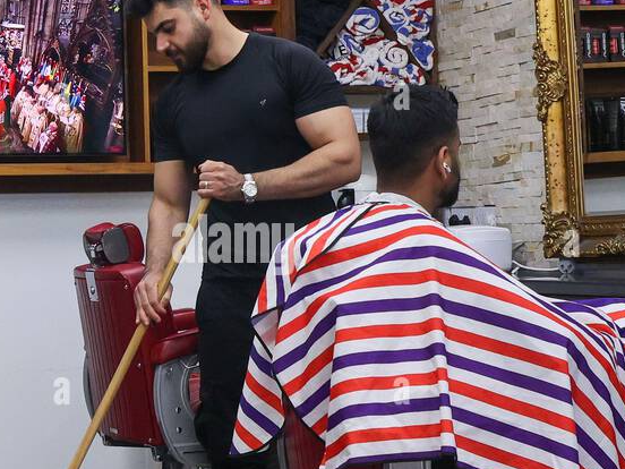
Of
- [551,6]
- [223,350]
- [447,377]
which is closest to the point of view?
[447,377]

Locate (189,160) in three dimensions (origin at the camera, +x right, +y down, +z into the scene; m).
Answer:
(-0.31, -0.18, 3.72)

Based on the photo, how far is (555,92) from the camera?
4.98m

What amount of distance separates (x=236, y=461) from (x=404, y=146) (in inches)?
44.1

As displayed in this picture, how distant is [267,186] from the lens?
11.3ft

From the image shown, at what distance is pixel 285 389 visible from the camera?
8.54 feet

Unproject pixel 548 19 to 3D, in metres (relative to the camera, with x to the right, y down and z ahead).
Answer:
(0.78, -0.71, 5.02)

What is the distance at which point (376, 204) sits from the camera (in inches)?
102

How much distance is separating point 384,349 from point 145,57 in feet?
10.2

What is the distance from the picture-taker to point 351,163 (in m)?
3.50

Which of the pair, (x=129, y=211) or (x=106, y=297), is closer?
(x=106, y=297)

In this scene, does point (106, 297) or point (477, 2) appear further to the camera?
point (477, 2)

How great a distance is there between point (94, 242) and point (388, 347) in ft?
5.31

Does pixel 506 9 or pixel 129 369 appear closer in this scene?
pixel 129 369

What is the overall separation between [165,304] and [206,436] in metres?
0.34

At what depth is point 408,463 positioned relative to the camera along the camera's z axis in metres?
2.43

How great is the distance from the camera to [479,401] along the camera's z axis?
94.0 inches

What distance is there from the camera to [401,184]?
2730mm

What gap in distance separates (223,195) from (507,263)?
1.49m

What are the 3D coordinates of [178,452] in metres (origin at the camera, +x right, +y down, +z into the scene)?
(-0.34, 0.55, 3.77)

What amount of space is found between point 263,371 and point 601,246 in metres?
2.34

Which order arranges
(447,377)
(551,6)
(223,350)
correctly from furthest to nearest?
(551,6) > (223,350) > (447,377)

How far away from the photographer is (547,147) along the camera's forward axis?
501 centimetres
